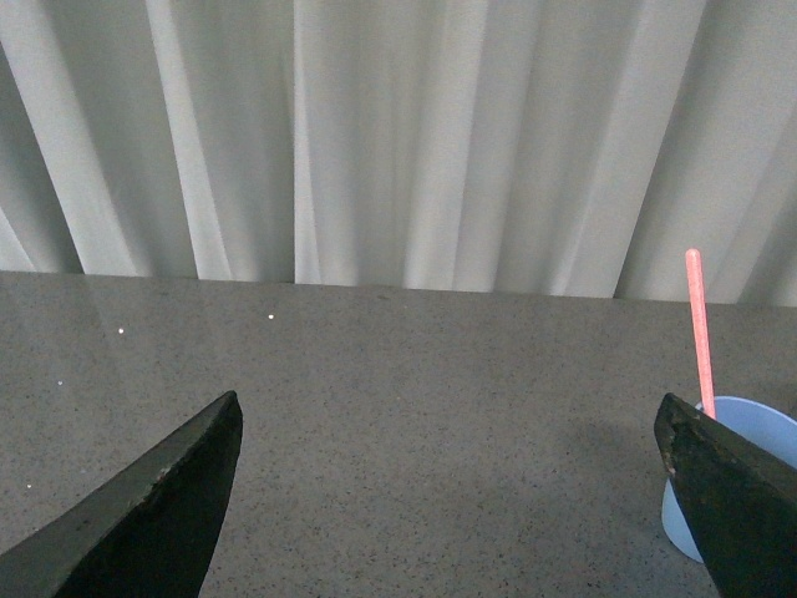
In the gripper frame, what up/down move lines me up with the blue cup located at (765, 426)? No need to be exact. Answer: For the arm to point straight at the blue cup located at (765, 426), its up/down shift in the tool frame is 17 cm down.
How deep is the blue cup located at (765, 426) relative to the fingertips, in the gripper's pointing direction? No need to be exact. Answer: Along the gripper's pointing direction, the blue cup located at (765, 426) lies ahead of the fingertips by 18 cm.
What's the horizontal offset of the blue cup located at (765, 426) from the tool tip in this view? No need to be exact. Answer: The sideways correction needed to align the end effector with the blue cup located at (765, 426) is 25 cm to the right.
